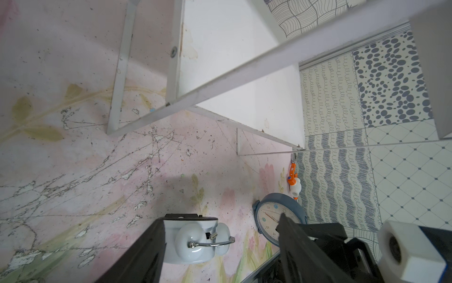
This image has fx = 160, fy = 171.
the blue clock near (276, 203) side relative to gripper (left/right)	right
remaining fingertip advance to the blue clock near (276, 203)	8.5 inches
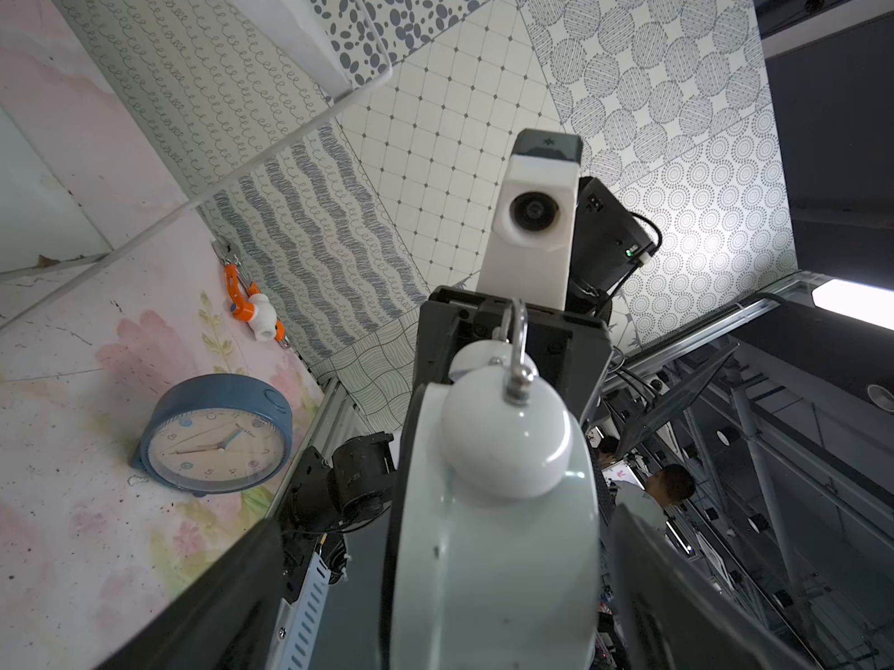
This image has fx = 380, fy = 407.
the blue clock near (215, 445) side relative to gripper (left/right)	left
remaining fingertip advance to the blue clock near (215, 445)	8.3 inches
